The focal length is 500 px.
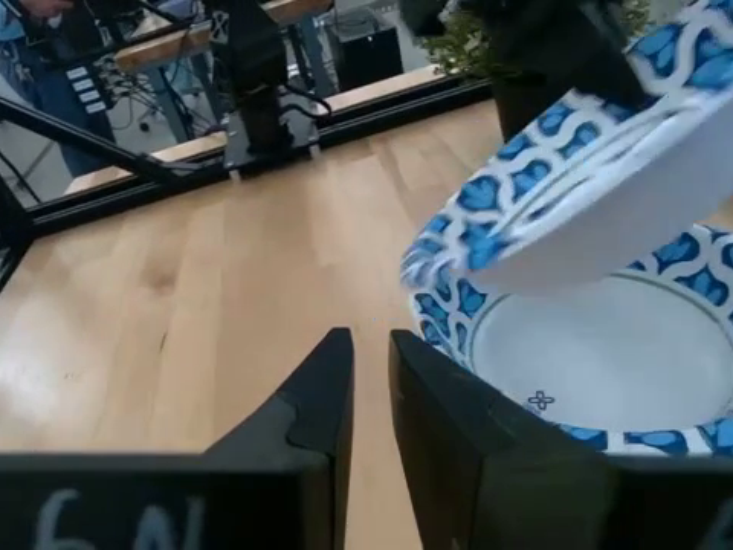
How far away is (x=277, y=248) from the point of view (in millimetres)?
482

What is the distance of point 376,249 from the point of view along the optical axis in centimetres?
44.5

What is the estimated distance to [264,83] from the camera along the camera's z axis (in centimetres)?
58.3

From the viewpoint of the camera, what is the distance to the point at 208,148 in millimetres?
710

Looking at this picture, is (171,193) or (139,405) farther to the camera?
(171,193)

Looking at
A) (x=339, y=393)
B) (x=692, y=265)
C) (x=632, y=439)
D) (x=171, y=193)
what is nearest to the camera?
(x=339, y=393)

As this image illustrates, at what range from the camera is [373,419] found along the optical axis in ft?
1.006

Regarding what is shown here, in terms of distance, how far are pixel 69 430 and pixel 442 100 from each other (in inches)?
21.63

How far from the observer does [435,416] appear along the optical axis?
75 mm

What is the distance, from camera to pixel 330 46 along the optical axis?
232.9 centimetres

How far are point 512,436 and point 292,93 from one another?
0.697 metres

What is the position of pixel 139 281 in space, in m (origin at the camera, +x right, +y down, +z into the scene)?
(-0.235, 0.007, 0.489)

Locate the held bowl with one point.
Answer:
(625, 145)

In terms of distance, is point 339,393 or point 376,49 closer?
point 339,393

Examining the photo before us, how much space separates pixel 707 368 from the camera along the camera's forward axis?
26.5 cm

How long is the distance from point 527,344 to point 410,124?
41.2 centimetres

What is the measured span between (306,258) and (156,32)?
5.226ft

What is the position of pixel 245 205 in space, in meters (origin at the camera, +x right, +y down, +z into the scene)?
(-0.143, -0.081, 0.566)
